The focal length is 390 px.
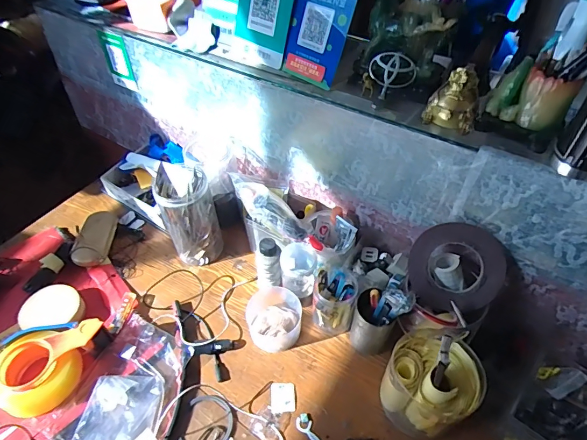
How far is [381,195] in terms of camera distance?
67.3 cm

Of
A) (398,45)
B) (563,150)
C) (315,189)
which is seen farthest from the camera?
(315,189)

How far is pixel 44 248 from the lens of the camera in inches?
33.27

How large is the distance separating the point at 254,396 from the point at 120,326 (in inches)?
10.56

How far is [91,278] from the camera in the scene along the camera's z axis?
2.533ft

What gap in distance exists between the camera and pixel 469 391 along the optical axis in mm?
546

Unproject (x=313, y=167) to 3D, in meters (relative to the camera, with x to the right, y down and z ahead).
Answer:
(0.036, -0.096, 0.718)

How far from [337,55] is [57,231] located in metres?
0.705

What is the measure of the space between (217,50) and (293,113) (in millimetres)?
199

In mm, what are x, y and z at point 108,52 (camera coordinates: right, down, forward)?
(-398, -359, 839)

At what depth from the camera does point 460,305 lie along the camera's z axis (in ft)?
1.997

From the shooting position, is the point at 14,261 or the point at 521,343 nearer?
the point at 521,343

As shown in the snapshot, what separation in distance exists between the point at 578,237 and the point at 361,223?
12.82 inches

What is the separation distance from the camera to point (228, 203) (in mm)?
814

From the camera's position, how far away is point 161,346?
2.203 feet

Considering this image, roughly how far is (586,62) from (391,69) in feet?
0.785

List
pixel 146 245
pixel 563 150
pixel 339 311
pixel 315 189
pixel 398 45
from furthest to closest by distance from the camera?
pixel 146 245, pixel 315 189, pixel 339 311, pixel 398 45, pixel 563 150

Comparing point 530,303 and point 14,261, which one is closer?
point 530,303

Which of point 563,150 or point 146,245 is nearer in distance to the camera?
point 563,150

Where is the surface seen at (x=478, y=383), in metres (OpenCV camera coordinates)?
(0.256, 0.227, 0.548)

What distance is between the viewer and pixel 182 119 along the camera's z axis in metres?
0.853

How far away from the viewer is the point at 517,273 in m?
0.613

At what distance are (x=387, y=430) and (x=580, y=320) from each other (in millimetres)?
339
